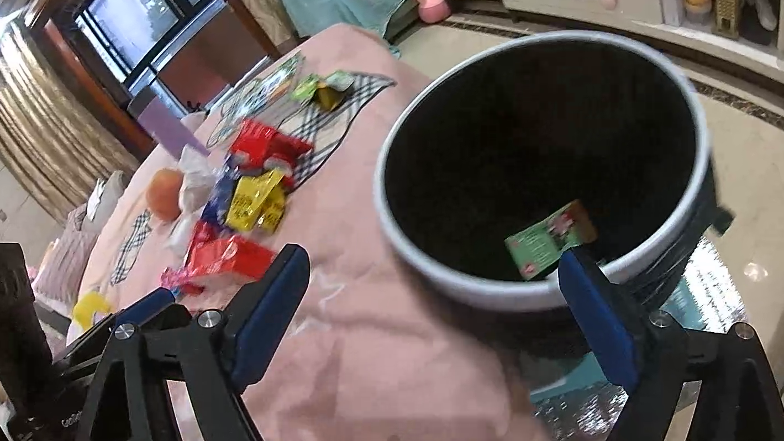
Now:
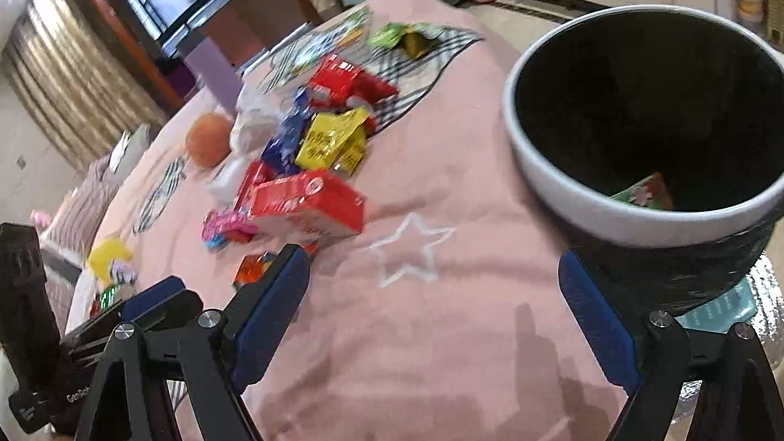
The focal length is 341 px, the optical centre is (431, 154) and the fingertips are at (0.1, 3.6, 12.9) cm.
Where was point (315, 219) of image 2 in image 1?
[239, 278]
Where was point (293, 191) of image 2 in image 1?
[218, 254]
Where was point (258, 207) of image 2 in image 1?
[196, 267]
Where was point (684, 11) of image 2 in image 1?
[580, 37]
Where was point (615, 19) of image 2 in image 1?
[507, 56]
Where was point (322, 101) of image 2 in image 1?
[244, 164]
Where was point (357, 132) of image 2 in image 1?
[274, 192]
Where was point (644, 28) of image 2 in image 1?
[540, 60]
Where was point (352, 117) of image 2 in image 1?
[270, 178]
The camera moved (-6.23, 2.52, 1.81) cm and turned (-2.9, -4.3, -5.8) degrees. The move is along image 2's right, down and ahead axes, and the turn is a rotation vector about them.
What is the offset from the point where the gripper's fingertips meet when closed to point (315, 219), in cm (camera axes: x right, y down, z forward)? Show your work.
Same point in image 1: (239, 278)
Lens distortion: too large to triangulate
Depth by eye ≈ 22.0 cm
Right of the camera ≈ -7.9 cm
Down from the camera ≈ 4.4 cm
Offset = (right, down, depth) - fingertips = (-7.9, 4.4, 22.0) - (0.1, 3.6, 12.9) = (-8.0, 0.8, 9.1) cm
Would the fingertips close on that exact spot? no
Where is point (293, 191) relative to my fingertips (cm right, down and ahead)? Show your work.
Same point in image 1: (218, 254)
Lens distortion: too large to triangulate
Depth by eye ≈ 22.1 cm
Right of the camera ≈ -9.5 cm
Down from the camera ≈ 2.6 cm
Offset = (right, down, depth) - fingertips = (-9.5, 2.6, 22.1) - (0.1, 3.6, 12.9) = (-9.6, -1.0, 9.2) cm
Would the fingertips close on that exact spot? no
